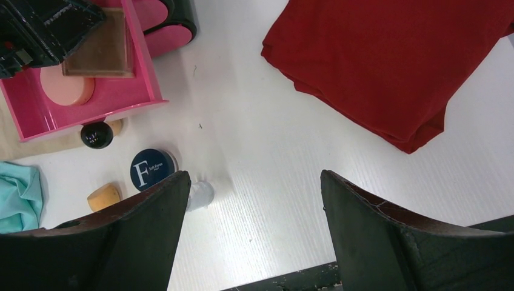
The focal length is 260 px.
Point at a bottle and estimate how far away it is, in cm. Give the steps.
Location: (202, 190)
Edges: (198, 208), (204, 181)
Size in the image = √((204 - 198)² + (208 - 181)²) = 28 px
Physical size ≈ 3.8 cm
Distance from the camera = focal length · physical size / size in the image = 260 · 3.8 / 28 = 35.3 cm
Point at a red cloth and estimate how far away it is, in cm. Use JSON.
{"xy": [380, 56], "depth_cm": 29.8}
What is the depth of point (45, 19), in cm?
18.9
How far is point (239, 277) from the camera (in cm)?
34.8
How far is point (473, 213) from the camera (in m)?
0.287
